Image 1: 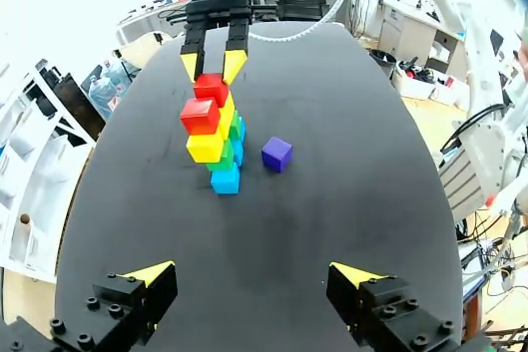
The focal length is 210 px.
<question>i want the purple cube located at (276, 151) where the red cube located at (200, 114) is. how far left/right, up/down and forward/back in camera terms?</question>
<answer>Left by 82 millimetres, up by 25 millimetres and back by 75 millimetres.</answer>
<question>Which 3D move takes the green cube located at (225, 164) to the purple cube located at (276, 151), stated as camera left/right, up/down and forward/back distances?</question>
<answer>Right by 63 millimetres, up by 18 millimetres and forward by 20 millimetres.</answer>
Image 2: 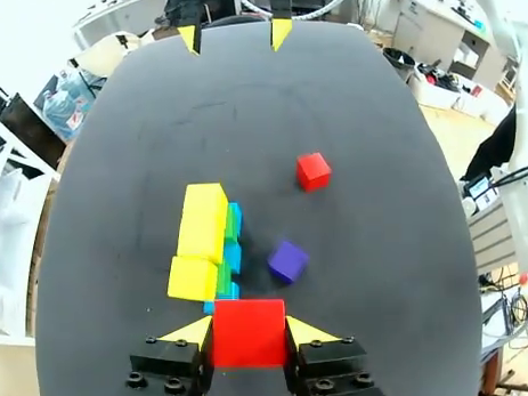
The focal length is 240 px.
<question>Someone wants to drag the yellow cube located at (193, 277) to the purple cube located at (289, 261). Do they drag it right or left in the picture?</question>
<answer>Right.</answer>
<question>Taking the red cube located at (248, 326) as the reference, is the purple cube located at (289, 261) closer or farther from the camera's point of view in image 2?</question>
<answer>Farther.</answer>
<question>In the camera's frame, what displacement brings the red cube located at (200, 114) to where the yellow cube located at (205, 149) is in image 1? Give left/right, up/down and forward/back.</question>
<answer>Right by 2 millimetres, down by 32 millimetres and forward by 21 millimetres.</answer>
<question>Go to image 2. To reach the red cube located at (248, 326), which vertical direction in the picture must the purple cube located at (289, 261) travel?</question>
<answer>Down.</answer>
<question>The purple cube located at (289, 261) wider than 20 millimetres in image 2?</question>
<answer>Yes.</answer>
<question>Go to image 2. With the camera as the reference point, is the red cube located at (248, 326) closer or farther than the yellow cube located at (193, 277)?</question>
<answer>Closer.</answer>
